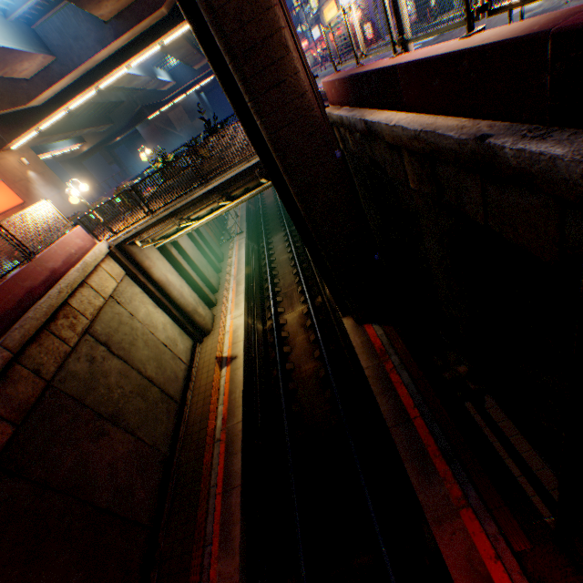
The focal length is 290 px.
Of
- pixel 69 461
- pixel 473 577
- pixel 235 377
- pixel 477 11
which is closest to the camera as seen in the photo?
pixel 477 11

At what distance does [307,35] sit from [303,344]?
6926cm

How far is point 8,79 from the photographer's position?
623 inches

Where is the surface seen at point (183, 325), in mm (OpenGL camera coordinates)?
(-5184, -1641, -14000)

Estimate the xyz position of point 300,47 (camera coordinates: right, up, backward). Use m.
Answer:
(0.22, 6.08, -7.28)

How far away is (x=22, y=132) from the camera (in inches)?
722

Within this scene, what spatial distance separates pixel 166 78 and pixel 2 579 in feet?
153

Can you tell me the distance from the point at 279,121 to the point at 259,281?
13.0 m

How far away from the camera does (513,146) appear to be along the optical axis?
9.30 feet

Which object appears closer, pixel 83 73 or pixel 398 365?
pixel 398 365

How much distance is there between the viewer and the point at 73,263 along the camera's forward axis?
10055 mm

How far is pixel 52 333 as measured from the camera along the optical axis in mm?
8047

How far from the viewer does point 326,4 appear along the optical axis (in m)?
34.7

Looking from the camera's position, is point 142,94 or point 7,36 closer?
point 7,36

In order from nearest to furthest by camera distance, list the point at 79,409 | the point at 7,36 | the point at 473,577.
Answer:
the point at 473,577 → the point at 79,409 → the point at 7,36

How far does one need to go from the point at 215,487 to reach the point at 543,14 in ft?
52.7

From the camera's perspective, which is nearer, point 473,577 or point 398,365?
point 473,577

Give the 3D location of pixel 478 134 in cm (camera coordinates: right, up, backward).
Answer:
(216, 181, -336)

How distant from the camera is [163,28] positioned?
16.5 metres

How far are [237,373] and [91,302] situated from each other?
227 inches

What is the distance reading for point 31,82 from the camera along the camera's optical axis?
16000 mm

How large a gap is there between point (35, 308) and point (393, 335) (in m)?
10.5

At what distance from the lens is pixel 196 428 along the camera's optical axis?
35.0 ft
